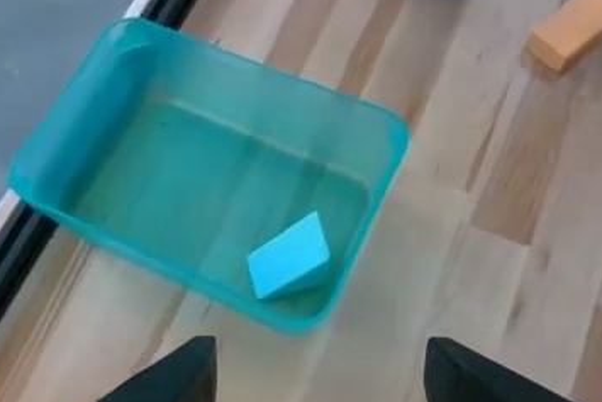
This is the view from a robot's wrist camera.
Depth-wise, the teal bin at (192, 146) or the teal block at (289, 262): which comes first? the teal block
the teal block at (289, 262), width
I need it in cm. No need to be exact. 3 centimetres
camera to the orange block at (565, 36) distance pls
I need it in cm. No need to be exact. 36 centimetres
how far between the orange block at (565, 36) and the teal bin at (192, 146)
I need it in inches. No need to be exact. 10 inches
